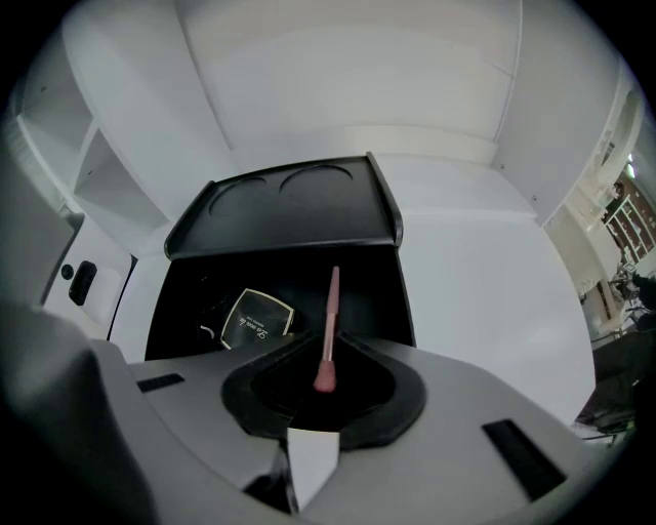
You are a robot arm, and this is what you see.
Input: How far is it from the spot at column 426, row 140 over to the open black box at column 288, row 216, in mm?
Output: I'd say 373 mm.
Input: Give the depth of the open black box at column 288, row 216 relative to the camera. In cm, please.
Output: Close to 13.6 cm.
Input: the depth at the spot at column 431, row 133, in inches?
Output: It's roughly 9.9 in from the lens.
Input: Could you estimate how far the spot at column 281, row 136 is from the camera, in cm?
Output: Estimated at 27.7 cm.
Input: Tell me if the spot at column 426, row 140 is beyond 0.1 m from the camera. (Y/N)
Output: Y
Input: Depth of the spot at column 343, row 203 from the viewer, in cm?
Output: Close to 13.6 cm.
